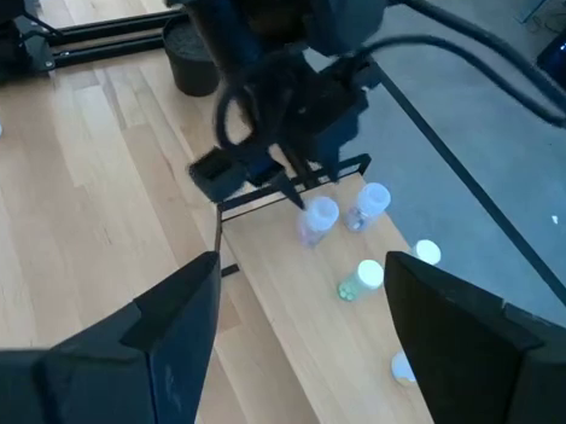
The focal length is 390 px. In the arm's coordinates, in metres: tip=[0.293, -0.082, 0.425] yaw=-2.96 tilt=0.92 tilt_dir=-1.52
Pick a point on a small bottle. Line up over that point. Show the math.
Small bottle: pixel (373, 201)
Spot straight below the gripper: (212, 403)
Error right in the picture ≈ 0.149 m
Error up in the picture ≈ 0.179 m
Picture right, in the arm's axes = (cos(yaw), sin(yaw)) = (cos(-2.96), sin(-2.96)) = (-0.984, -0.181)
Picture up, in the arm's axes = (-sin(yaw), cos(yaw)) = (0.181, -0.984)
Move = error right · picture right + error up · picture up = 0.149 · (-0.984, -0.181) + 0.179 · (0.181, -0.984) = (-0.114, -0.203) m
Goal = tip + move = (0.293, -0.082) + (-0.114, -0.203) = (0.179, -0.285) m
Length of the move = √((-0.114)² + (-0.203)²) = 0.233 m
Lined up to begin with (within 0.02 m)? 0.233 ≥ 0.02, so no
